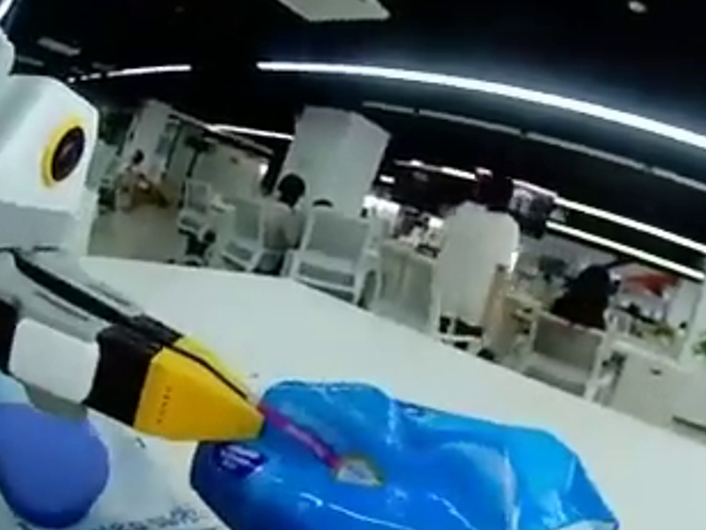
The depth at the spot at pixel (638,262) is 13.7 ft.
The distance between the lens and the spot at pixel (267,143) is 17.4 ft.
The 3D distance between the spot at pixel (647,97) and the spot at pixel (585,423) comes to 11.4 ft.
